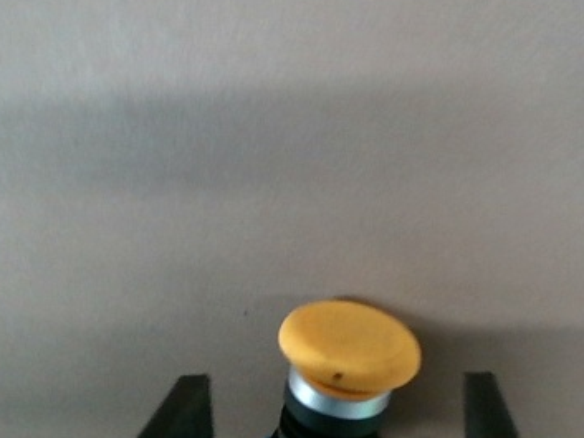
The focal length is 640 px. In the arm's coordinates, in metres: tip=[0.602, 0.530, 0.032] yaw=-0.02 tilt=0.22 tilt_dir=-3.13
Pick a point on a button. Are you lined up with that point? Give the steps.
Button: at (348, 344)
Where the gripper would land: (337, 399)
Offset right in the image ≈ 0.002 m
Offset up in the image ≈ 0.012 m
Image right, in the arm's axes = (cos(yaw), sin(yaw)) = (cos(-0.02), sin(-0.02)) = (1.000, -0.020)
Image up, in the arm's axes = (-sin(yaw), cos(yaw)) = (0.020, 1.000)
Move = offset right × image right + offset up × image up = 0.002 × (1.000, -0.020) + 0.012 × (0.020, 1.000) = (0.002, 0.012) m
Target = tip + move = (0.602, 0.530) + (0.002, 0.012) = (0.604, 0.542) m
Length of the move = √(0.002² + 0.012²) = 0.012 m
Lined up (within 0.02 m)? 0.012 < 0.02, so yes
